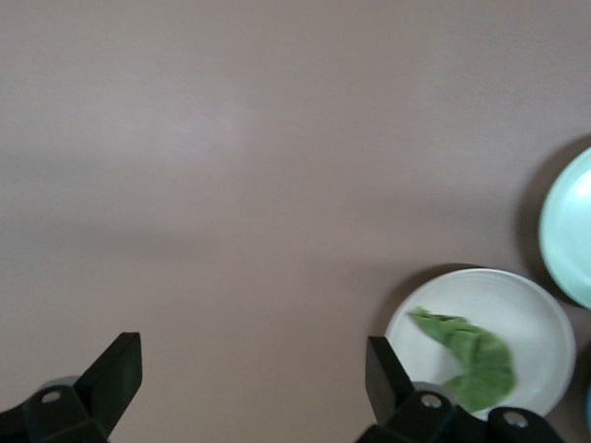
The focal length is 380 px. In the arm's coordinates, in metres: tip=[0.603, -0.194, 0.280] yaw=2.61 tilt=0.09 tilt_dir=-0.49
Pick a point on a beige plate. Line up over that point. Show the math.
Beige plate: pixel (532, 305)
Where the gripper would land: (292, 241)
Gap right in the picture ≈ 0.261 m
Gap up in the picture ≈ -0.068 m
Picture right, in the arm's axes = (cos(yaw), sin(yaw)) = (cos(2.61), sin(2.61)) = (-0.862, 0.507)
Picture up, in the arm's axes = (-sin(yaw), cos(yaw)) = (-0.507, -0.862)
Move = gap right × picture right + gap up × picture up = 0.261 × (-0.862, 0.507) + (-0.068) × (-0.507, -0.862) = (-0.191, 0.191) m
Goal = tip + move = (0.603, -0.194) + (-0.191, 0.191) = (0.412, -0.003) m
Length of the move = √((-0.191)² + 0.191²) = 0.270 m
Lined up before moving (within 0.02 m)? 0.270 ≥ 0.02, so no
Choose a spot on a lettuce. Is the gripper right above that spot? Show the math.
Lettuce: pixel (468, 359)
Where the gripper would land: (292, 241)
Gap right in the picture ≈ 0.193 m
Gap up in the picture ≈ -0.129 m
Picture right, in the arm's axes = (cos(yaw), sin(yaw)) = (cos(2.61), sin(2.61)) = (-0.862, 0.507)
Picture up, in the arm's axes = (-sin(yaw), cos(yaw)) = (-0.507, -0.862)
Move = gap right × picture right + gap up × picture up = 0.193 × (-0.862, 0.507) + (-0.129) × (-0.507, -0.862) = (-0.101, 0.209) m
Goal = tip + move = (0.603, -0.194) + (-0.101, 0.209) = (0.502, 0.015) m
Length of the move = √((-0.101)² + 0.209²) = 0.232 m
Lined up (within 0.02 m)? 0.232 ≥ 0.02, so no
